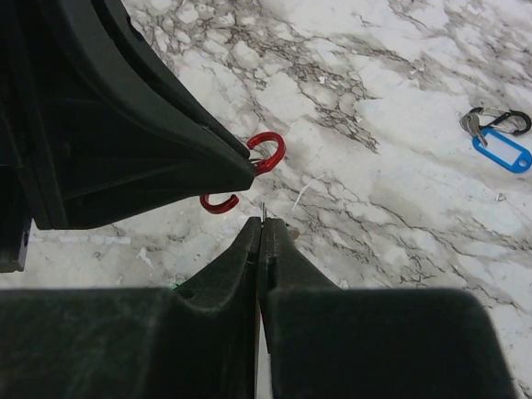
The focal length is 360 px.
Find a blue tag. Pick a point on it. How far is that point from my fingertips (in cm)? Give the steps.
Where the fingertips would meet: pixel (264, 224), depth ≈ 14.9 cm
Blue tag: pixel (506, 153), depth ≈ 29.6 cm
Ahead = object depth - fingertip depth = 29.6 - 14.9 = 14.7 cm
Right of the fingertips ≈ 19.3 cm
Down from the fingertips ≈ -4.1 cm
Straight-line distance = sqrt(ahead^2 + right^2 + down^2) = sqrt(14.7^2 + 19.3^2 + (-4.1)^2) = 24.6 cm
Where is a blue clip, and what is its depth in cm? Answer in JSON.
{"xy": [523, 164], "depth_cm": 29.1}
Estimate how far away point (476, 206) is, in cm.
28.3
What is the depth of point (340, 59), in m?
0.355
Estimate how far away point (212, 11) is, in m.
0.396
